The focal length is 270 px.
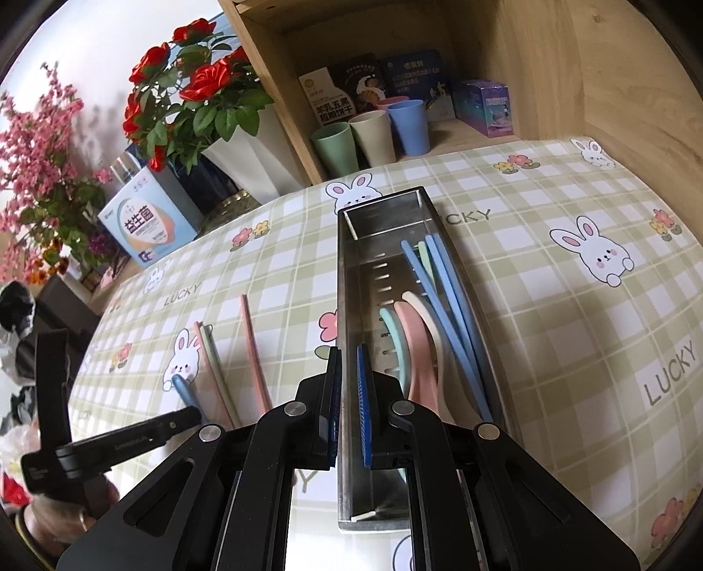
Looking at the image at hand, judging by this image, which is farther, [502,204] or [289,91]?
[289,91]

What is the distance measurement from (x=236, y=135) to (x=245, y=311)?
0.920 ft

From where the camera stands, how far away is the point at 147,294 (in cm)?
45.5

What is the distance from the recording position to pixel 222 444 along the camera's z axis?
60 millimetres

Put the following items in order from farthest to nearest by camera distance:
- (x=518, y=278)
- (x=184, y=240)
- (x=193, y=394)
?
(x=184, y=240), (x=193, y=394), (x=518, y=278)

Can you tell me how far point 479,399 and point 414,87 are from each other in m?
0.67

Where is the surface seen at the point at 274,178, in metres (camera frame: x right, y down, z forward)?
(-0.127, -0.200, 0.438)

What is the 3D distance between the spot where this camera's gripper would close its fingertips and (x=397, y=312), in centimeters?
8.6

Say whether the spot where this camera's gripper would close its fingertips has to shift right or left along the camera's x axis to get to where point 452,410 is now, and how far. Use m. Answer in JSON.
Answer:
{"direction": "right", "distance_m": 0.068}

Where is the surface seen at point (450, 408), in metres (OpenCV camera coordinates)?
(0.068, 0.076, 0.158)

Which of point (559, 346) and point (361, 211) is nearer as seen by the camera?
point (559, 346)

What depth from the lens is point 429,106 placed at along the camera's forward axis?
0.54m

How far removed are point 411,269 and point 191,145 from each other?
16.44 inches

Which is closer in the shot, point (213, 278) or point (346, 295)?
point (346, 295)

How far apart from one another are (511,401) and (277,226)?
379 millimetres

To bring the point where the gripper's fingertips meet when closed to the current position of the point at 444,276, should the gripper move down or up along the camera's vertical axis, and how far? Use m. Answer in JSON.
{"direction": "up", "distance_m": 0.049}

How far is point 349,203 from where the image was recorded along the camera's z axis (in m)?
0.37

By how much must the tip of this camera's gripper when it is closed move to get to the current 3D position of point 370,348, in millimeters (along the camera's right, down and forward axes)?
(17, 8, 81)

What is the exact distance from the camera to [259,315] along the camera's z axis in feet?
0.93

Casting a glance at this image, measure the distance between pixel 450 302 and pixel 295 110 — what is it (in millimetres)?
382

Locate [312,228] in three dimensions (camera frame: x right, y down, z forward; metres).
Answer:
(-0.047, -0.086, 0.361)

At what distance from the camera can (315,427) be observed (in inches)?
2.88

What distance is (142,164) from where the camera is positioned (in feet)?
1.73

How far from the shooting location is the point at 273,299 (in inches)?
11.48

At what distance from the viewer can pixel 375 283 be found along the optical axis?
25.5 cm

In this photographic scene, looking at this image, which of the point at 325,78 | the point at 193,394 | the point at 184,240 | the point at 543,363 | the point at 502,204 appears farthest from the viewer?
the point at 184,240

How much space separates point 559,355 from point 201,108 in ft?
1.63
